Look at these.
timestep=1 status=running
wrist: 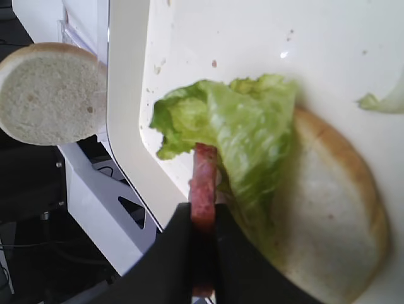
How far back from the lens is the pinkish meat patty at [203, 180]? ~0.105 meters
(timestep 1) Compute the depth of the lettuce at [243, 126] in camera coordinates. ~0.104 meters
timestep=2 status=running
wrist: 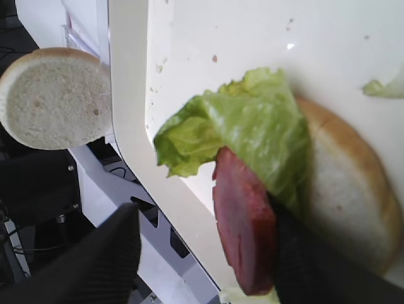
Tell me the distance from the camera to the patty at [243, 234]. ~0.112 meters
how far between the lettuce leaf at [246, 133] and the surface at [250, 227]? ~0.032 meters
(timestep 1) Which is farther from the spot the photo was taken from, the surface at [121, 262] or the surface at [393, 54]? The surface at [121, 262]
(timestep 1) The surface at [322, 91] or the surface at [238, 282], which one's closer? The surface at [238, 282]
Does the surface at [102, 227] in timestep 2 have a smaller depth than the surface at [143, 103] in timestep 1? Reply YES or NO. YES
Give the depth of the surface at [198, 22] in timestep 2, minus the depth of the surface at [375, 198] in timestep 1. 0.062 meters
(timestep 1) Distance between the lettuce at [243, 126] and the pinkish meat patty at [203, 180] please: ~0.023 meters
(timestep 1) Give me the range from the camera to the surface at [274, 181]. ~0.106 meters
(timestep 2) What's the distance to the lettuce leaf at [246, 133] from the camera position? ~0.104 meters
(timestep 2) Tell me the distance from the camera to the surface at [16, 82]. ~0.223 meters
